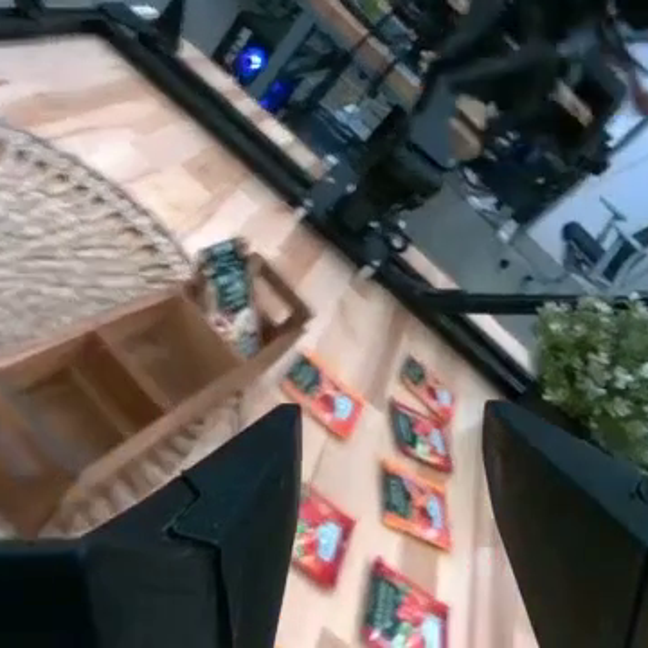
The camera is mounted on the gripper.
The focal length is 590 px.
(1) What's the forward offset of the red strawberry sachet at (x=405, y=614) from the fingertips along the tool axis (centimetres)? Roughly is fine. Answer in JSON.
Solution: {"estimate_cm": 22}
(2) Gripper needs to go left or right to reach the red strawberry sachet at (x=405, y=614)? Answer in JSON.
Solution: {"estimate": "right"}
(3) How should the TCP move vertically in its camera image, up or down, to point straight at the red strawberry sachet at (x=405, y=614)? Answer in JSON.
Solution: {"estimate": "down"}
